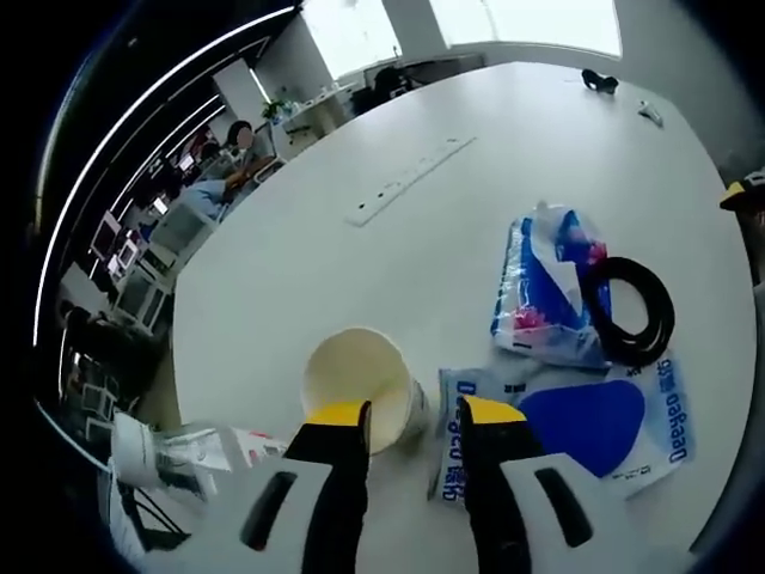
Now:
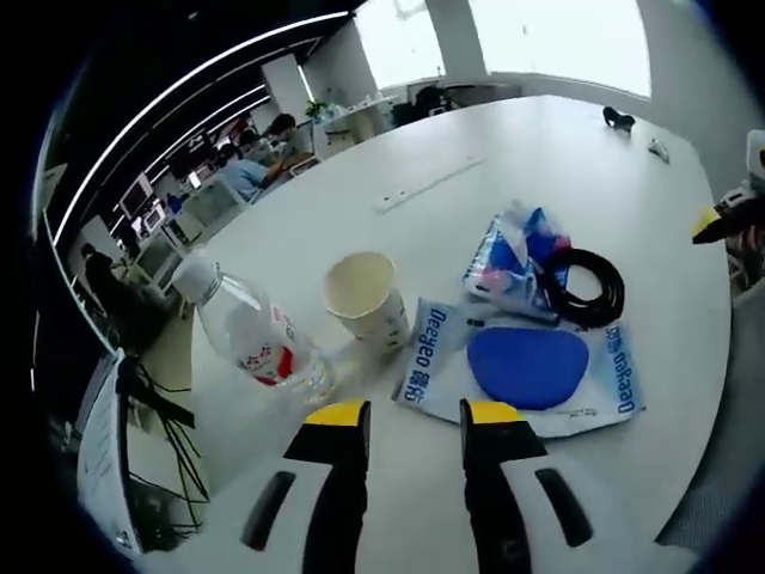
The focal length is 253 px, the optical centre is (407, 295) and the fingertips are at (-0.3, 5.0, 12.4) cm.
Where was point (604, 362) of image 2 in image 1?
[657, 407]
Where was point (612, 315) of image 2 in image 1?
[663, 343]
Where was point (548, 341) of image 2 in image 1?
[600, 396]
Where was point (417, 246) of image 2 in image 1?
[414, 274]
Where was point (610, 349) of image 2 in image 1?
[662, 388]
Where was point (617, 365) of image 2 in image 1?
[670, 407]
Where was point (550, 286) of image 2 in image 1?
[599, 323]
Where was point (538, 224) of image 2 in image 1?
[570, 230]
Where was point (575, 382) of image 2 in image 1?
[631, 438]
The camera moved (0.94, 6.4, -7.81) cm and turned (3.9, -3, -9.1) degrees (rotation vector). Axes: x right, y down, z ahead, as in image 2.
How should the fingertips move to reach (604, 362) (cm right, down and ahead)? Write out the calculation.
Same point in image 1: (657, 407)
Lens distortion: too large to triangulate
Depth ≈ 16.9 cm
Right of the camera ≈ 17.6 cm
Down from the camera ≈ 6.0 cm
From the fingertips = (right, down, depth) - fingertips = (17.6, 6.0, 16.9) - (-0.3, 5.0, 12.4) = (17.9, 1.0, 4.5) cm
Between the fingers? no
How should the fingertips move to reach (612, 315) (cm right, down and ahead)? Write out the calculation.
Same point in image 1: (663, 343)
Lens distortion: too large to triangulate
Depth ≈ 18.9 cm
Right of the camera ≈ 20.3 cm
Down from the camera ≈ 2.0 cm
From the fingertips = (right, down, depth) - fingertips = (20.3, 2.0, 18.9) - (-0.3, 5.0, 12.4) = (20.6, -3.0, 6.5) cm
Between the fingers? no
